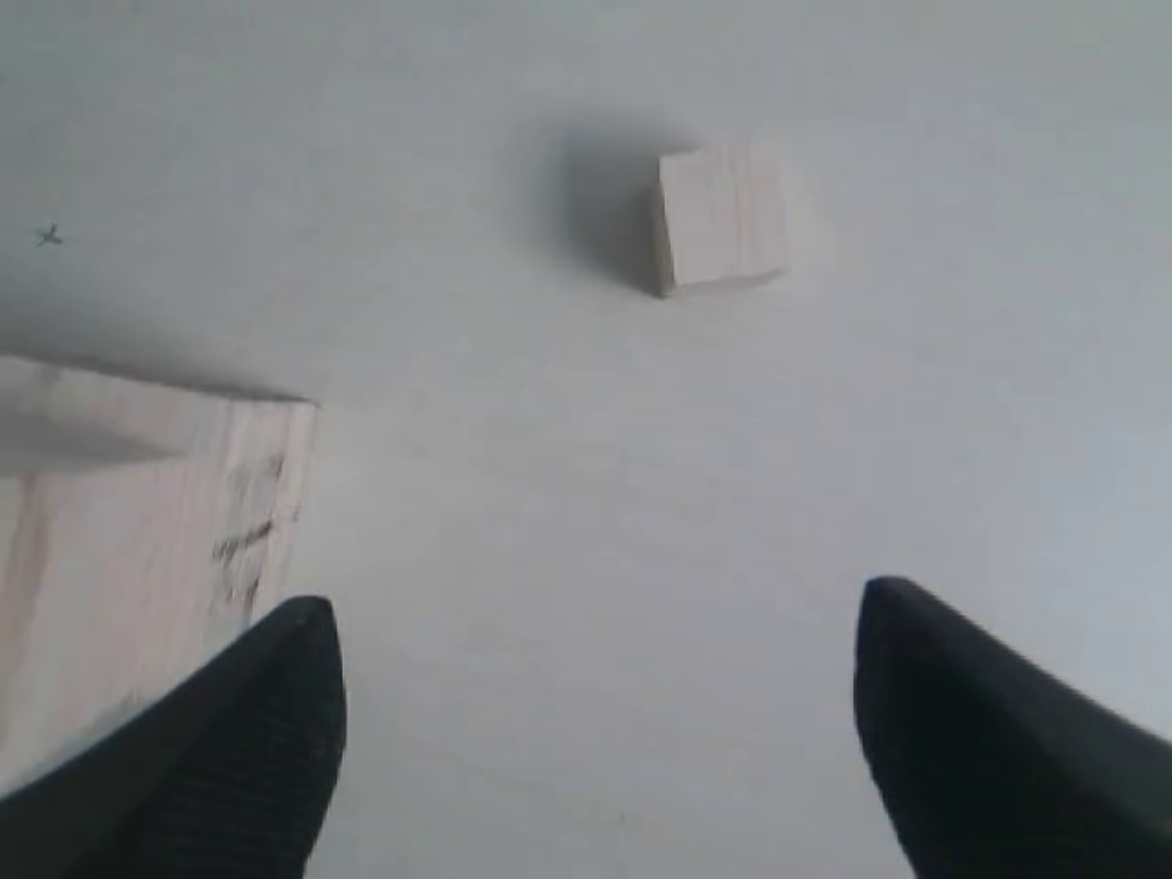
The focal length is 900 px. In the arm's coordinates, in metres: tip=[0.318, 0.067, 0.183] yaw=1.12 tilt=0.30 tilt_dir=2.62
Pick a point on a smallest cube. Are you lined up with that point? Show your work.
Smallest cube: pixel (718, 200)
Spot straight below the gripper: (563, 466)
Error right in the image ≈ 0.047 m
Error up in the image ≈ 0.089 m
Image right, in the arm's axes = (cos(yaw), sin(yaw)) = (cos(1.12), sin(1.12)) = (0.436, 0.900)
Image up, in the arm's axes = (-sin(yaw), cos(yaw)) = (-0.900, 0.436)
Move = error right × image right + error up × image up = 0.047 × (0.436, 0.900) + 0.089 × (-0.900, 0.436) = (-0.060, 0.081) m
New position = tip + move = (0.318, 0.067) + (-0.060, 0.081) = (0.258, 0.148) m
Distance to move = √((-0.060)² + 0.081²) = 0.101 m
Lined up (within 0.02 m)? 0.101 ≥ 0.02, so no
